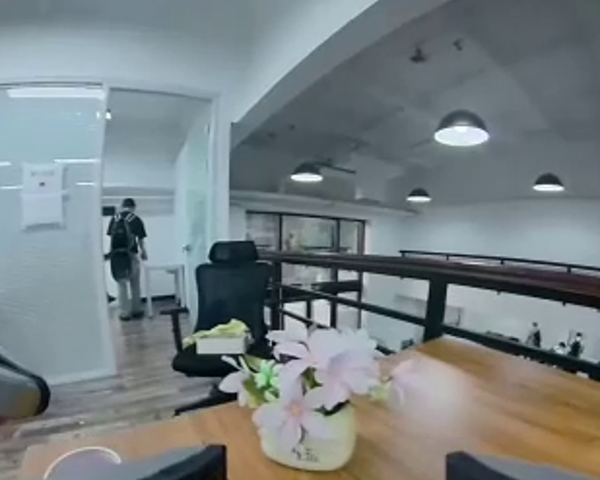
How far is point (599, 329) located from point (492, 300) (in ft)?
6.618

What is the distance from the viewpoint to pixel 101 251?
85.82 inches

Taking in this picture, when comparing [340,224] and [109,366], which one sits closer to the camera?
[109,366]

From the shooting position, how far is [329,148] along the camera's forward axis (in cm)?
576.3

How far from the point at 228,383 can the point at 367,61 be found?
4.071m

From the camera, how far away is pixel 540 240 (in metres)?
4.411

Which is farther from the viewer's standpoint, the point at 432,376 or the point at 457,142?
the point at 457,142

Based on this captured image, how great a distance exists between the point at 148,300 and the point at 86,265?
7.614 ft

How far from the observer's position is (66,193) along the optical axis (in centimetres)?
205.3

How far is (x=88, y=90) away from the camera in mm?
2121

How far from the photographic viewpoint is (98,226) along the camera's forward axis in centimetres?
217.3

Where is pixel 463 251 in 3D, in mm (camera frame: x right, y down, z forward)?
(3482, 145, 5796)

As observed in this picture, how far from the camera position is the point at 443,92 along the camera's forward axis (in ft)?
12.926

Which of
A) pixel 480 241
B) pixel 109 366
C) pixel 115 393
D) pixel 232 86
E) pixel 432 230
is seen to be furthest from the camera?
pixel 432 230

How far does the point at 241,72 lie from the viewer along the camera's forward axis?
2732 mm

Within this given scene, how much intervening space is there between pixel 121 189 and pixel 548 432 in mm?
5140

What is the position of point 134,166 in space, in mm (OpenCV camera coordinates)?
(-2515, -1196, 4348)

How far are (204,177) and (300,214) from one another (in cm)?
374.2

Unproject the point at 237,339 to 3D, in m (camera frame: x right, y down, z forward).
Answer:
(-0.347, 0.528, 1.530)

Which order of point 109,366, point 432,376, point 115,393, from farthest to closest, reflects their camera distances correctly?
point 109,366
point 115,393
point 432,376

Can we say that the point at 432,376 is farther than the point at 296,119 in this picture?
No

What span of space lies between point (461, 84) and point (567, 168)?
2427 millimetres

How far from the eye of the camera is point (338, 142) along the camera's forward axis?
19.060 feet
